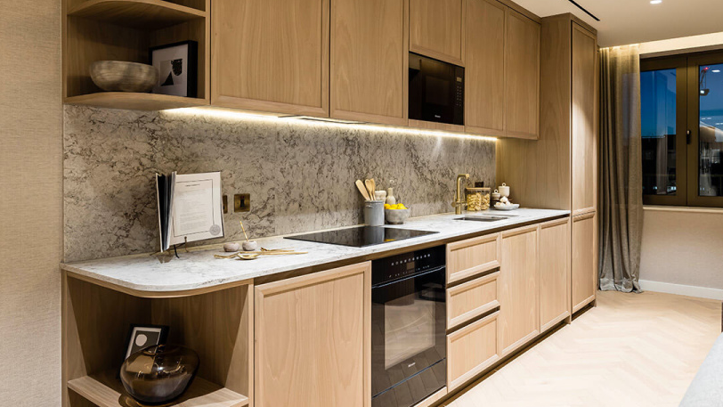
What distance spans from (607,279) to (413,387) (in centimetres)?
350

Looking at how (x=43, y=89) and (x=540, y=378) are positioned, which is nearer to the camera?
(x=43, y=89)

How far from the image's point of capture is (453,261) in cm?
266

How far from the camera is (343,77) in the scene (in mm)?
2467

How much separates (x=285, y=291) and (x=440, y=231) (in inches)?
42.5

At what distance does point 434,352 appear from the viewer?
259cm

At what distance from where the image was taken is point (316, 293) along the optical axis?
199 cm

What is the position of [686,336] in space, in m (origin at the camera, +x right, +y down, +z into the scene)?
(2.42, 0.99, 3.62)

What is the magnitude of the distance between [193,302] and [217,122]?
0.82m

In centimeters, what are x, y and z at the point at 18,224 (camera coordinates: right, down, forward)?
(-116, 7, 193)

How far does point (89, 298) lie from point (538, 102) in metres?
3.42

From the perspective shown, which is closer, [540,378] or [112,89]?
[112,89]

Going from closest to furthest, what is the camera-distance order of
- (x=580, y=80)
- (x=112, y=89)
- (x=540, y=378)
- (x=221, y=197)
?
(x=112, y=89), (x=221, y=197), (x=540, y=378), (x=580, y=80)

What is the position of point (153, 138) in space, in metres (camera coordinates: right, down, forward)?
(-0.83, -0.27, 2.21)

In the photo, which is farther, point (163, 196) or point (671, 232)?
point (671, 232)

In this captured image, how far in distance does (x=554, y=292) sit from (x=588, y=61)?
206 cm

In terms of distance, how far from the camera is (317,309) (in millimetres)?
2005

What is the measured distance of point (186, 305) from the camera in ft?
6.66

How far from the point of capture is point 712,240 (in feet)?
15.1

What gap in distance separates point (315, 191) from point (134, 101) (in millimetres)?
1083

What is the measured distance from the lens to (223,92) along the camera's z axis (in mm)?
2012

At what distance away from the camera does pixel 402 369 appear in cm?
242

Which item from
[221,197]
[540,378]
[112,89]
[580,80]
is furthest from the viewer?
[580,80]
